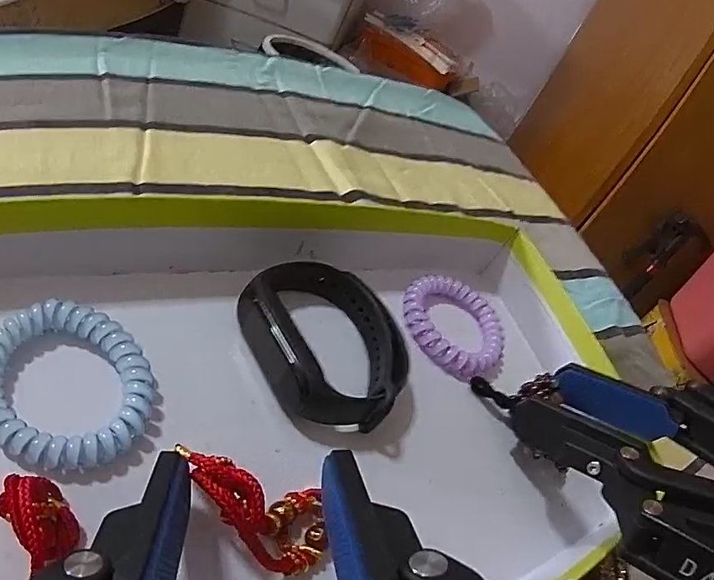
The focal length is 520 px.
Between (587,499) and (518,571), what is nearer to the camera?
(518,571)

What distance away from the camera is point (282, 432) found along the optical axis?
0.155m

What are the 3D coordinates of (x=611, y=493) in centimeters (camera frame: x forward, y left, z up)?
(14.3, -8.5, -6.2)

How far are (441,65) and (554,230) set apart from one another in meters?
1.191

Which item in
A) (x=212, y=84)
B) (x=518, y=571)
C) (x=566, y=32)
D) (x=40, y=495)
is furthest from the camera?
(x=566, y=32)

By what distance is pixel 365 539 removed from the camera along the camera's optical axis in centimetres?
8.7

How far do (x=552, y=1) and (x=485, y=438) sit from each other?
1.629m

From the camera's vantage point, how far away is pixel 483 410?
0.672 ft

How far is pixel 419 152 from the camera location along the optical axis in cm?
34.7

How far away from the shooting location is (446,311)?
0.235m

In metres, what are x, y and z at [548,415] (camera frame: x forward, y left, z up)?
(0.177, -0.072, -0.044)

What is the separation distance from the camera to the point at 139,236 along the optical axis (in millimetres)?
161

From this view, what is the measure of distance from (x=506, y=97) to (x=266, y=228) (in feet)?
5.383

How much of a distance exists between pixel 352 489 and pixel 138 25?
1.211 meters

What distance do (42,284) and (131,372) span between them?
0.048m

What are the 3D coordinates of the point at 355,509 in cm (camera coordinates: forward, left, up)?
(9.6, -0.1, -4.3)

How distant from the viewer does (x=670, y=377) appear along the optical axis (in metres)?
0.321

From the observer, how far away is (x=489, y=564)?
6.20 inches

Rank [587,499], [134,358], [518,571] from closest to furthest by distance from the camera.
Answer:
[134,358] < [518,571] < [587,499]

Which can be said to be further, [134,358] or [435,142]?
[435,142]

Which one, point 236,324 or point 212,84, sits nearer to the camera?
point 236,324

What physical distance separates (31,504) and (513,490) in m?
0.167

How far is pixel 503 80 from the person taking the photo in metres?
1.565
